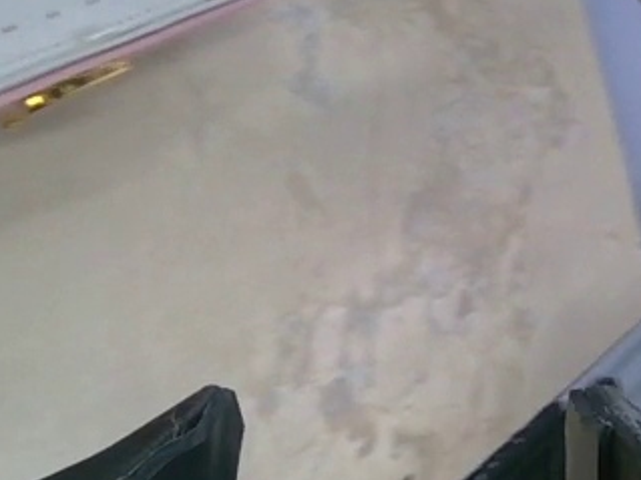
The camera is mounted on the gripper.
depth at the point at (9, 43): 271 millimetres
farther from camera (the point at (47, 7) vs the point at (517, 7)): the point at (517, 7)
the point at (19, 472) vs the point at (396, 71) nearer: the point at (19, 472)
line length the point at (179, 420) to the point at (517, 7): 572 millimetres
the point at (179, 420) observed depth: 126 millimetres
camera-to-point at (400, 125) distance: 520 millimetres
